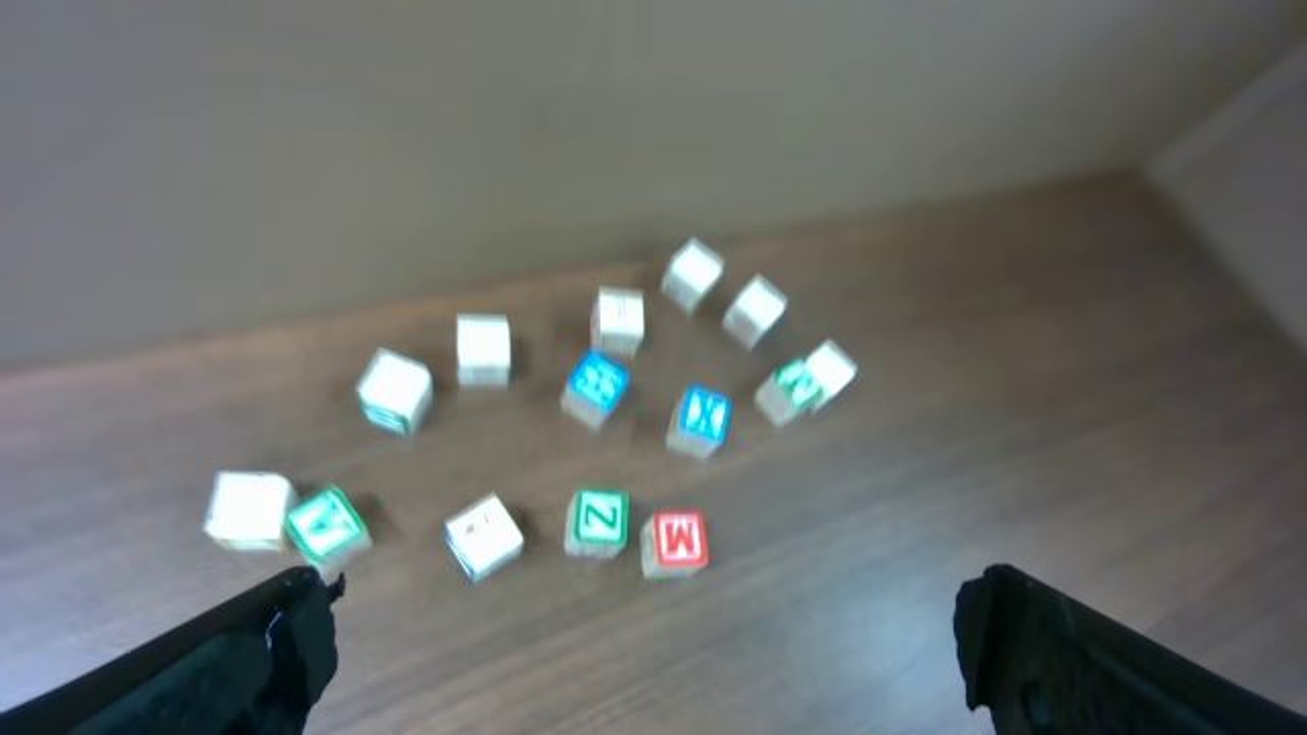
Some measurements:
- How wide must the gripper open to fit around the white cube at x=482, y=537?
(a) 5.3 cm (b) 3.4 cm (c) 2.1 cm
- (b) 3.4 cm
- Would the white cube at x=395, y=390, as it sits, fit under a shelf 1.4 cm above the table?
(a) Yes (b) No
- (b) No
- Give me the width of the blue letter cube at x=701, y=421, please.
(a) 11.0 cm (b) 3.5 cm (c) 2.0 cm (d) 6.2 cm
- (b) 3.5 cm
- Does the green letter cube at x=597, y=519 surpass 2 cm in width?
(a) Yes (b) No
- (a) Yes
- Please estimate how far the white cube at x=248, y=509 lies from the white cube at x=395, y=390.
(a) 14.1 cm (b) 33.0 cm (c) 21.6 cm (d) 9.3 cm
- (d) 9.3 cm
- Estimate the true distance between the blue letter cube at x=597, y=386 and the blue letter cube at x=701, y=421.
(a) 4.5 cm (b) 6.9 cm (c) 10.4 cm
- (b) 6.9 cm
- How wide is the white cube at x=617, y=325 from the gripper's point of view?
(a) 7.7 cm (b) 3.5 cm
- (b) 3.5 cm
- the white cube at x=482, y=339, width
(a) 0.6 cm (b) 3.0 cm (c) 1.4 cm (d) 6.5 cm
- (b) 3.0 cm
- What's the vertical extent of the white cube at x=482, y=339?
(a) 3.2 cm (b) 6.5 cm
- (a) 3.2 cm
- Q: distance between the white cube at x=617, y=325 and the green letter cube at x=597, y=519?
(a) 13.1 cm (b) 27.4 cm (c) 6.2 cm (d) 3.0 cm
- (a) 13.1 cm
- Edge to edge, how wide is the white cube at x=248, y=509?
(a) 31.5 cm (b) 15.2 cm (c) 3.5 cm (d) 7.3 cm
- (c) 3.5 cm
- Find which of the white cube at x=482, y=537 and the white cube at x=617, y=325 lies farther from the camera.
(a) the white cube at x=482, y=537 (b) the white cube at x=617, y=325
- (b) the white cube at x=617, y=325
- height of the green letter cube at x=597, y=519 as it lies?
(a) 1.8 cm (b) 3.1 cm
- (b) 3.1 cm
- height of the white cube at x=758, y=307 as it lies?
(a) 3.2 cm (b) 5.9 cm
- (a) 3.2 cm
